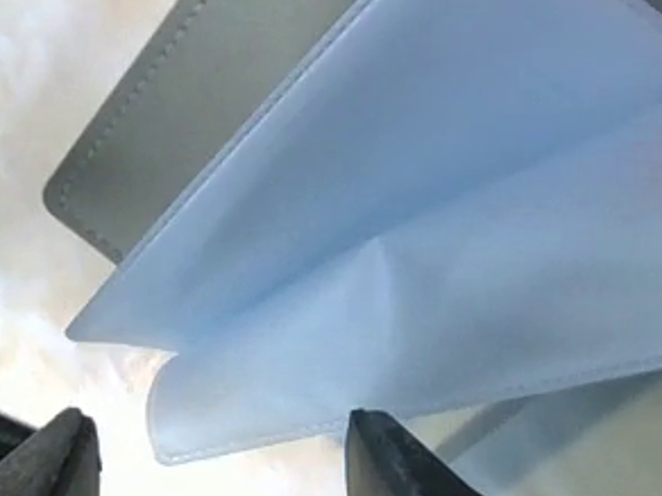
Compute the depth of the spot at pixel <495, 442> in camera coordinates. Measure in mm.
179 millimetres
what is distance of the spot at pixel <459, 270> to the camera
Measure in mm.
144 millimetres
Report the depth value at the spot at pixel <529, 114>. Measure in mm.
139 millimetres
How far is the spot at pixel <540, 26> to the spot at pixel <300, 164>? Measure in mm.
37 millimetres
